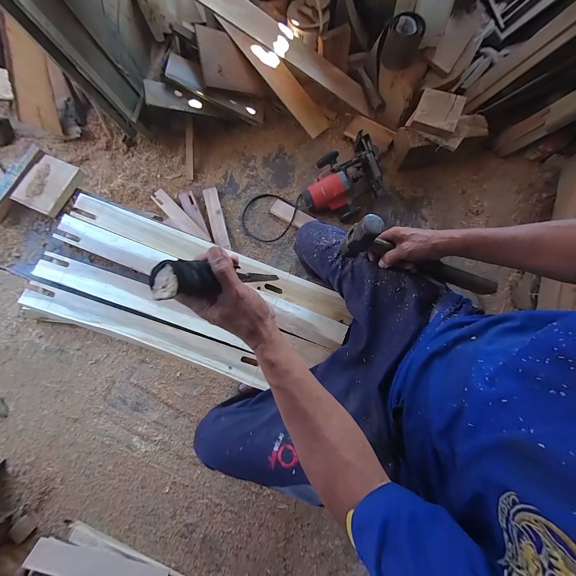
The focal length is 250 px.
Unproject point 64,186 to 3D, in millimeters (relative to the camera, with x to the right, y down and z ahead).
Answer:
(-562, -256, 622)

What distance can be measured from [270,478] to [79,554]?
3.477 feet

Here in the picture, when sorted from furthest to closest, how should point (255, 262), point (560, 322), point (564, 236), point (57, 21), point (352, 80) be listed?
point (352, 80), point (57, 21), point (255, 262), point (564, 236), point (560, 322)

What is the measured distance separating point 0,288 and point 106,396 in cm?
70.5

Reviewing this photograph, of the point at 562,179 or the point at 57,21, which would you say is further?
the point at 562,179

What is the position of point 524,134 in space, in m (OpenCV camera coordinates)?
(1.000, -0.648, 1.049)

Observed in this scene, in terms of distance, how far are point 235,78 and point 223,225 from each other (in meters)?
0.658

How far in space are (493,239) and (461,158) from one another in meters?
1.066

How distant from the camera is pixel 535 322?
1.010 ft

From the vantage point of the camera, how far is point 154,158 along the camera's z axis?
1.210m

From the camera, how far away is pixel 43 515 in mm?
944

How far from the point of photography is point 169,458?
0.961 meters

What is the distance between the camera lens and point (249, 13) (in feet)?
3.036

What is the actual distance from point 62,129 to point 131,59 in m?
0.508

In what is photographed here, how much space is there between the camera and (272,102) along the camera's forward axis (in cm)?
119.5

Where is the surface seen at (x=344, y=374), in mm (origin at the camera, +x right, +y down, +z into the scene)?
(110, 166, 479)

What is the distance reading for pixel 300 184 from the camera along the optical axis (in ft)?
3.860

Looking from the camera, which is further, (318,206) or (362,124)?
(362,124)

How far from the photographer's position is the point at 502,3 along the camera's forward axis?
140.7 cm

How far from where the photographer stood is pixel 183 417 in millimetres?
985

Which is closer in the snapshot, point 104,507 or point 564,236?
point 564,236

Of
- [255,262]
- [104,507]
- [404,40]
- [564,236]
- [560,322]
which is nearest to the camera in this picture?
[560,322]

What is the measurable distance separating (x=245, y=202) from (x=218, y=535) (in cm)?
134.2
